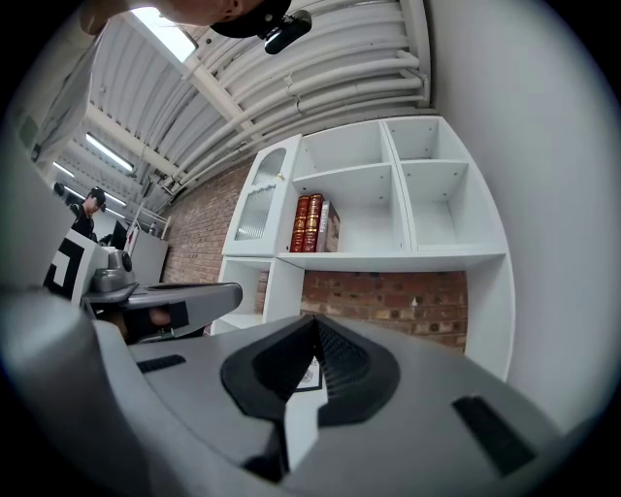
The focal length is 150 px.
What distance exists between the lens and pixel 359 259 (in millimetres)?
398

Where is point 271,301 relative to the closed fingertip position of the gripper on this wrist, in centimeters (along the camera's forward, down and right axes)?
(33.7, 12.9, -13.0)

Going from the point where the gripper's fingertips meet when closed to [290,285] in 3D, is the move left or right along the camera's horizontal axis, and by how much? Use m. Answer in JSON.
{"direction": "left", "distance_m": 0.084}

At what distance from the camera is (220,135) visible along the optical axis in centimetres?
119.5

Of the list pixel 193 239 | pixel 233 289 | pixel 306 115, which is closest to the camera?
pixel 233 289

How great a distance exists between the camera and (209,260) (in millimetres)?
1160

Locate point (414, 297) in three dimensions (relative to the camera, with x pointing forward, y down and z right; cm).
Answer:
(52.3, 22.0, 41.9)

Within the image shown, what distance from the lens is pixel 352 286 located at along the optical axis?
2.098 ft

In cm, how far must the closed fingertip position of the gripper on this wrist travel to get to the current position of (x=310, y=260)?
36.4

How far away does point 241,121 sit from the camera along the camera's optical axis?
1.081 m

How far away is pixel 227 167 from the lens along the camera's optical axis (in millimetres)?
1722

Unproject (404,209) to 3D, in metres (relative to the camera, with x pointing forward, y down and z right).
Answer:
(0.368, -0.099, 0.252)

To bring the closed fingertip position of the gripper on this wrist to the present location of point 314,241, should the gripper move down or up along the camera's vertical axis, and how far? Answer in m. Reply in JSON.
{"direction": "up", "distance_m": 0.066}

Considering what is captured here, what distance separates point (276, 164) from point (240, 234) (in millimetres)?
392

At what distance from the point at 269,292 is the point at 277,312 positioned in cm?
8.9

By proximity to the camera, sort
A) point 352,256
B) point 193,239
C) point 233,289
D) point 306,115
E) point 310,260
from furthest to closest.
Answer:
point 193,239, point 306,115, point 310,260, point 352,256, point 233,289

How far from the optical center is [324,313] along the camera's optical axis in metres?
0.648

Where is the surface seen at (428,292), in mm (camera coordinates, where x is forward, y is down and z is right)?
(505, 200, 475)

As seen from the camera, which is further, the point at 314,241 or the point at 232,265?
the point at 232,265

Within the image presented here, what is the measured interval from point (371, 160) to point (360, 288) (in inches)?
27.46

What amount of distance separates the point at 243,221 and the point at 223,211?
3.153 ft

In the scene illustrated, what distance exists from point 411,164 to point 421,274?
0.437m

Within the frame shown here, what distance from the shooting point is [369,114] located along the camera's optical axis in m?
0.992

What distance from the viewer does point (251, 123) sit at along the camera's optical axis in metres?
1.396

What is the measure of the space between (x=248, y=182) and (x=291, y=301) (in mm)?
620

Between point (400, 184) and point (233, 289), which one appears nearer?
point (233, 289)
